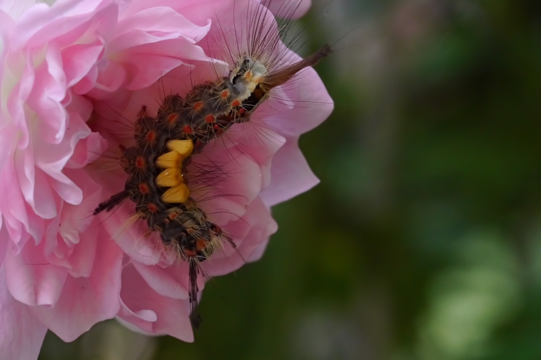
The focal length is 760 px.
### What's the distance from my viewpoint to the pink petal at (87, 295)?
8.1 centimetres

